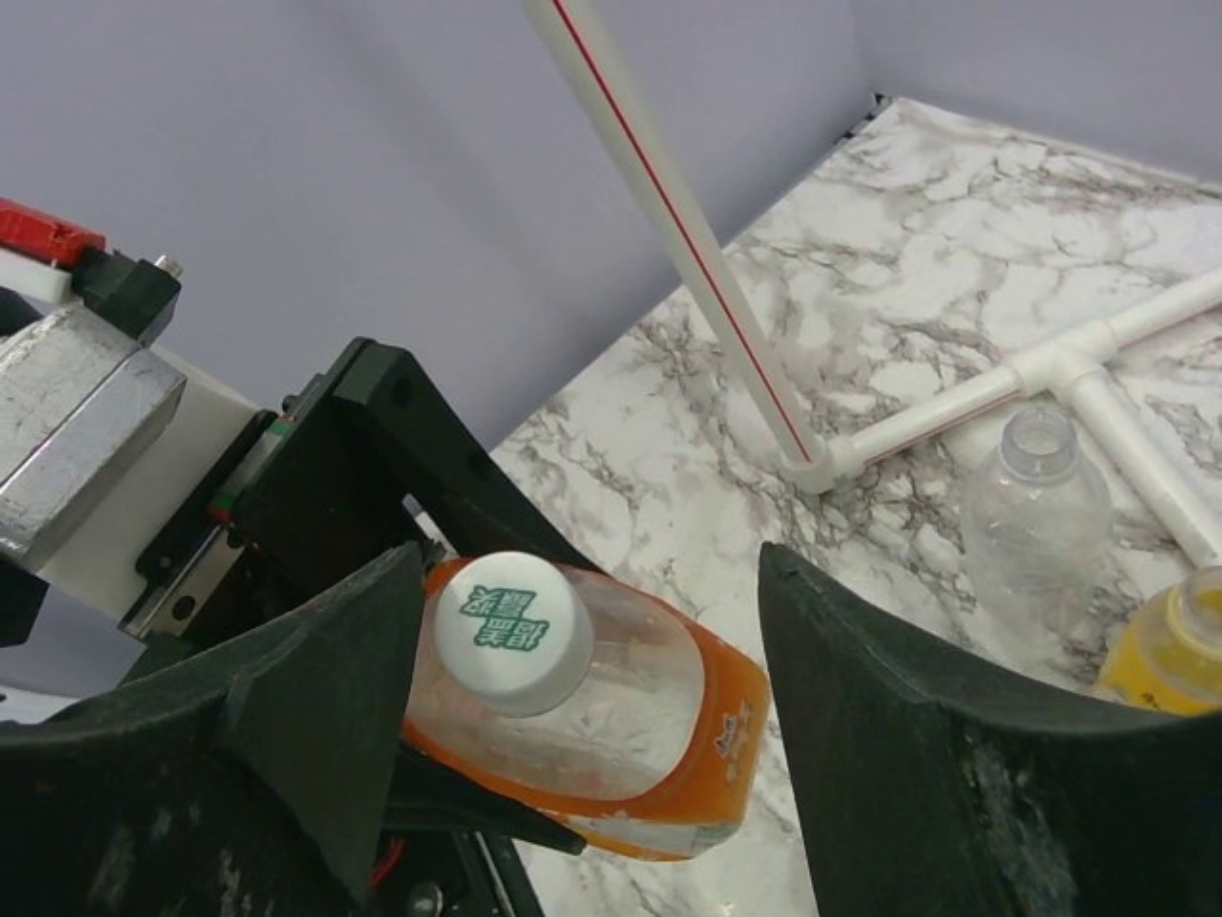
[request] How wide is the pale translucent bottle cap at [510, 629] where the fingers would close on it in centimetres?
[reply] 3.6 centimetres.
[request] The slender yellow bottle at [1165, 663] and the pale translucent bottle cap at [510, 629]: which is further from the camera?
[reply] The slender yellow bottle.
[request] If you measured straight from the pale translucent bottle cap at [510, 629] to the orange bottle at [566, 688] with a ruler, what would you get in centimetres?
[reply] 1.8 centimetres.
